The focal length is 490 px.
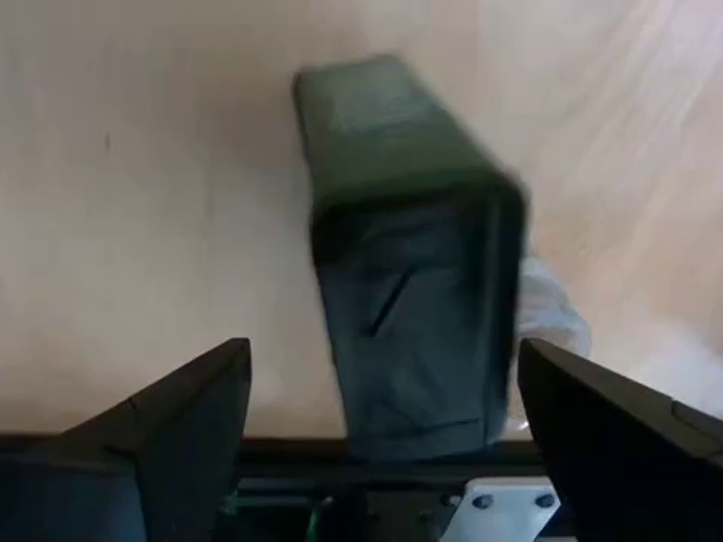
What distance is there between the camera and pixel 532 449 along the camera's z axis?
230 millimetres

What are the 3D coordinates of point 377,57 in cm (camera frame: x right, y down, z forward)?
(0.4, -5.6, 12.9)

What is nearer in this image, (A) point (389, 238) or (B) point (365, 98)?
(A) point (389, 238)

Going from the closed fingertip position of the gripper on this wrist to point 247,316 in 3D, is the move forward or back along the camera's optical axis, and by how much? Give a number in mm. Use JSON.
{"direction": "forward", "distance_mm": 64}

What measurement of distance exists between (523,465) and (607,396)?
6.54 inches

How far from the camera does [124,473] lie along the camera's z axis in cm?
5.3

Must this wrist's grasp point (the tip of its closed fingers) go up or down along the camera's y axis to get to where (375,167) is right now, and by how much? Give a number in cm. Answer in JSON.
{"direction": "up", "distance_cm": 3.4}

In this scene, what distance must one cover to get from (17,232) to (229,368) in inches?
4.05

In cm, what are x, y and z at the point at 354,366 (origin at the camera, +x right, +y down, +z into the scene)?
(-0.1, 1.5, 7.8)

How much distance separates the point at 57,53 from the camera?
4.63 inches

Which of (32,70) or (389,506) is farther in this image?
(389,506)

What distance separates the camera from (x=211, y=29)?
0.120 metres

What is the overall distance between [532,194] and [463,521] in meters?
0.155

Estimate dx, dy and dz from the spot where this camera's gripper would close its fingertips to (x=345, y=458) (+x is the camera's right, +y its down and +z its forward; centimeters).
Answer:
(-1.3, 6.3, 10.1)

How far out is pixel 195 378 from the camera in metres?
0.080

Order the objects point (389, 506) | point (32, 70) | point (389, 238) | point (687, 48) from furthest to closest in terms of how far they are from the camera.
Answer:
1. point (389, 506)
2. point (687, 48)
3. point (32, 70)
4. point (389, 238)

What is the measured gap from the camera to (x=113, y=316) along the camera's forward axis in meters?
0.165

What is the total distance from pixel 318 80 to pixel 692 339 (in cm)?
19.6

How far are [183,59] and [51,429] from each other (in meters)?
0.160

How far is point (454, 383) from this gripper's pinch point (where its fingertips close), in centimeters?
2.8

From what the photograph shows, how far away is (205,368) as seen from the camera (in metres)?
0.086

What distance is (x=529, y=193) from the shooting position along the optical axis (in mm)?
161

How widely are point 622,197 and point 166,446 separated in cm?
16.1

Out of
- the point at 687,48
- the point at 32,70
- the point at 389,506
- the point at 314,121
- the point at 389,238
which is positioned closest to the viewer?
the point at 389,238

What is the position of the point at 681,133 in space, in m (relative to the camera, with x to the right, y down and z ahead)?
(0.100, -0.043, 0.156)

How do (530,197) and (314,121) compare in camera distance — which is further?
(530,197)

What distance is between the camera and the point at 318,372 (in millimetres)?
195
